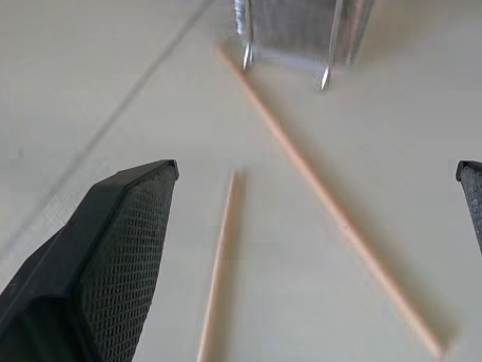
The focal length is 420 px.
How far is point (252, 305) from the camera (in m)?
0.22
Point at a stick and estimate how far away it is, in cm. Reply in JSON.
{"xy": [350, 231], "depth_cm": 23.3}
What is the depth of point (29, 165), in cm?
26.0
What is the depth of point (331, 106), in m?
0.28
